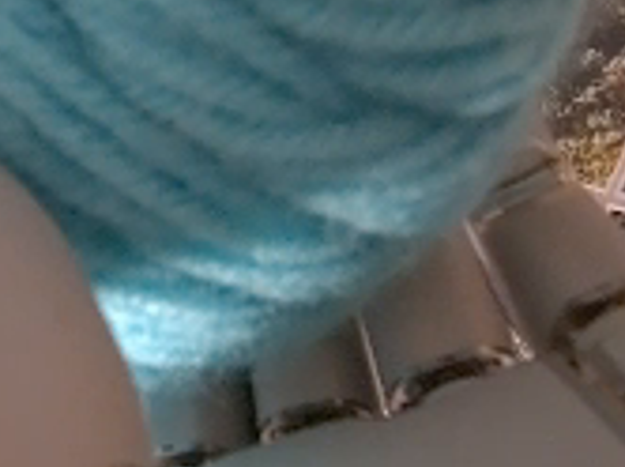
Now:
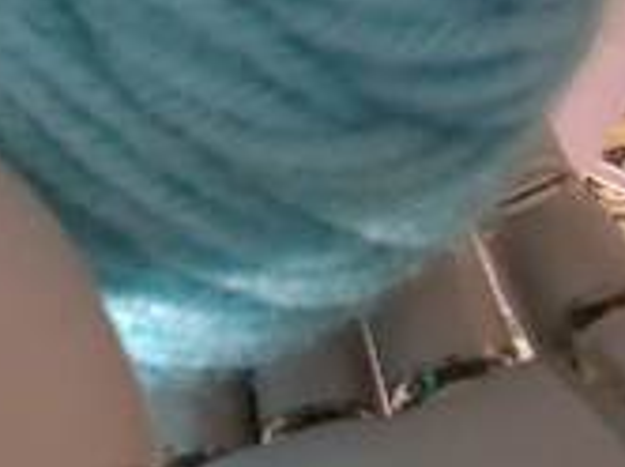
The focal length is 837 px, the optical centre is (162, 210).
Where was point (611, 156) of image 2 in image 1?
out of view
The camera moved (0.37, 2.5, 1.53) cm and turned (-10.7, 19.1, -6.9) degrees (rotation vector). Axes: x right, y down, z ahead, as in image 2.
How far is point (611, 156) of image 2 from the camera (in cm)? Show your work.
Same point in image 1: out of view, so can't triangulate
Depth ≈ 49.7 cm
